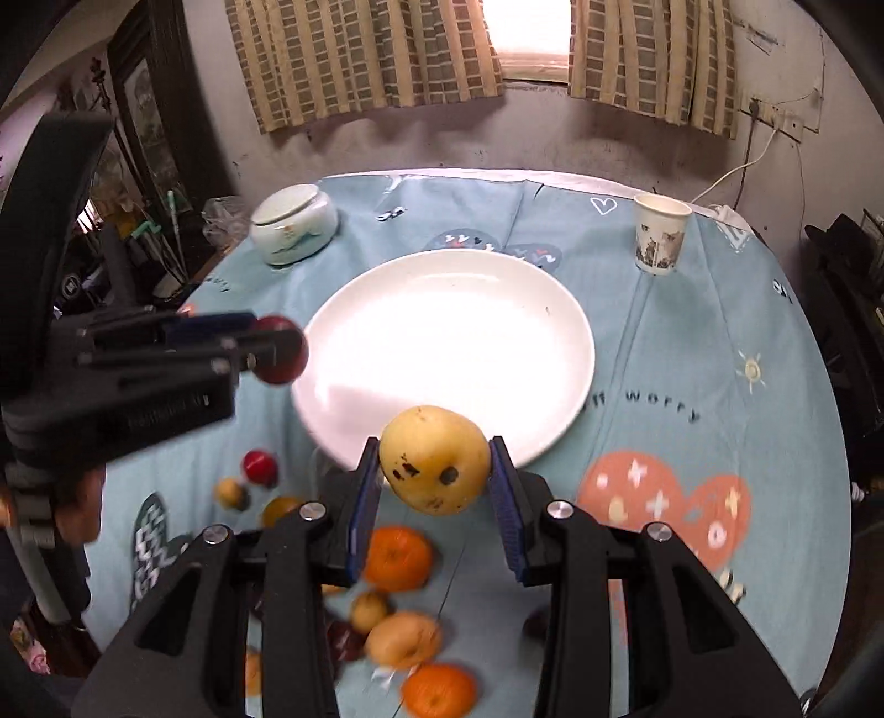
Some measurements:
How much is the width of the yellow spotted pear seen at (434, 465) (mm)? Looks like 34 mm.
What's the distance to the small red fruit seen at (260, 465) from the camera position (mm)? About 235 mm from the camera.
Please compare the plum seen at (288, 371) and the yellow spotted pear seen at (434, 465) and say which is nearer to the camera. The yellow spotted pear sits closer.
Given the paper cup seen at (659, 233) and the lidded ceramic jar seen at (293, 224), return the one farther from the camera. I think the lidded ceramic jar.
